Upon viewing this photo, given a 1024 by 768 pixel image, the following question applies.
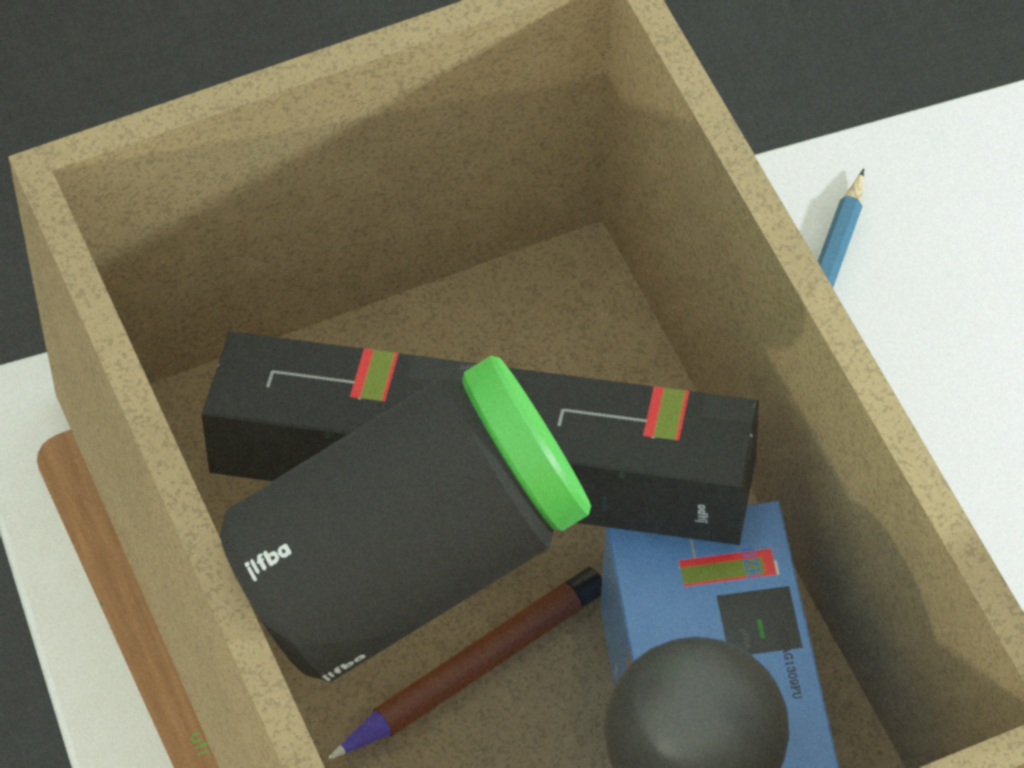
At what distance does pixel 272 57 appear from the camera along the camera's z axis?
2.49 m

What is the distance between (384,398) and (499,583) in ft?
0.38

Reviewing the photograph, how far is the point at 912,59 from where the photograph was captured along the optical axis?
2.49m

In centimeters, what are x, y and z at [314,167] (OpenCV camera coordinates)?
(-7.9, -8.6, 139.2)

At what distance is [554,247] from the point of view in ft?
4.94

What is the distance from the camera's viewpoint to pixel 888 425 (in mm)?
1264

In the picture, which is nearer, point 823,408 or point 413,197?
point 823,408

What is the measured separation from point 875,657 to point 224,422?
10.60 inches

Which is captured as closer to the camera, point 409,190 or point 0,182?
point 409,190

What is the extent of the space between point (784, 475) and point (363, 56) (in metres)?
0.24

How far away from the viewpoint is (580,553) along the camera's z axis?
1426 millimetres

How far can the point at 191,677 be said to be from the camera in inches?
53.46

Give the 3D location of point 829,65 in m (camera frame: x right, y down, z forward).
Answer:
(0.227, -0.227, 2.491)

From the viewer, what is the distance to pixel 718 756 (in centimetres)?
122.7

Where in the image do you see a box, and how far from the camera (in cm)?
(594, 424), 133.4 cm

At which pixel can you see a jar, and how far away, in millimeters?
(401, 520), 1210 millimeters

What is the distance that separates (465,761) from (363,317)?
214 millimetres

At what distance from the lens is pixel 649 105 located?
1.39m
